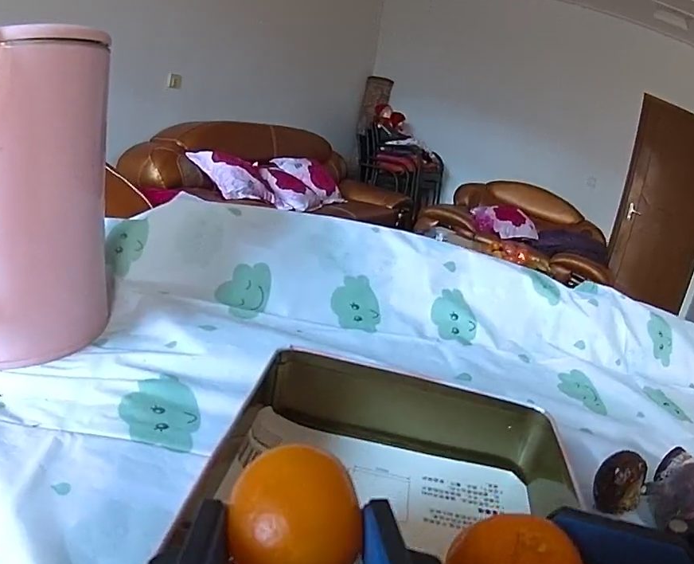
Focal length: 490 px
1. is point (372, 119) more distant from the lens than point (228, 483)
yep
2. is point (364, 414) more distant from the lens than point (148, 99)
nope
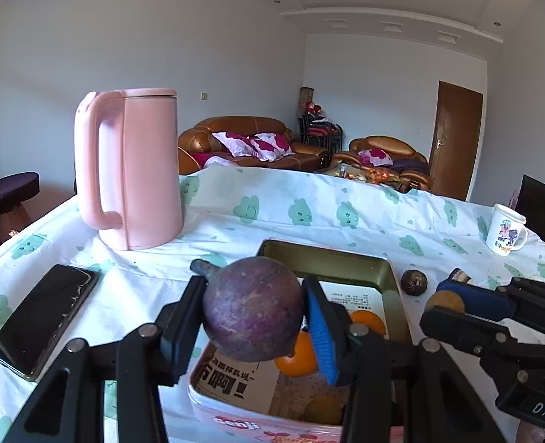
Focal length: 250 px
3. is point (363, 43) more distant from the lens than point (222, 90)
yep
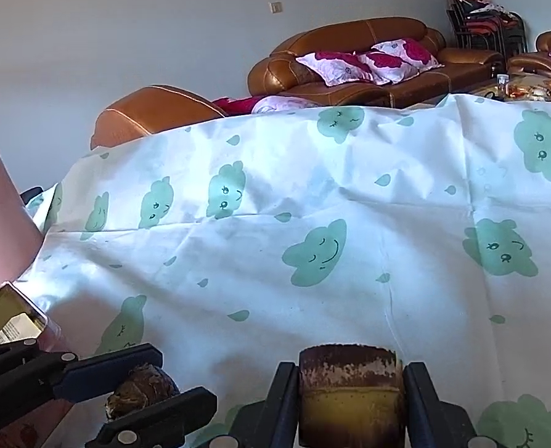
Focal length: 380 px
4. is point (240, 7) more distant from the lens than point (244, 319)
yep
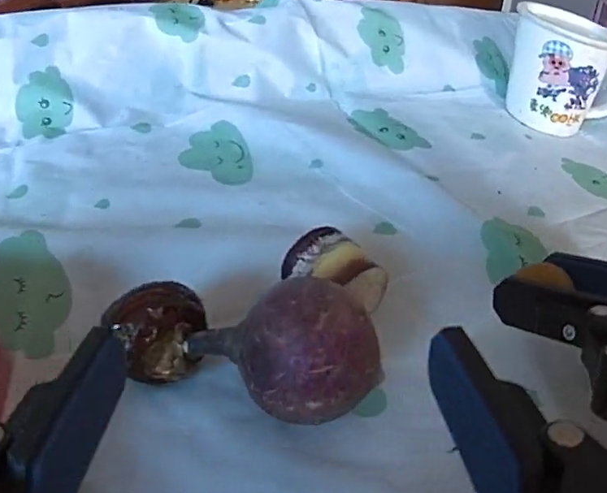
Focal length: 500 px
5. is point (545, 10) more distant from the lens than point (14, 160)
yep
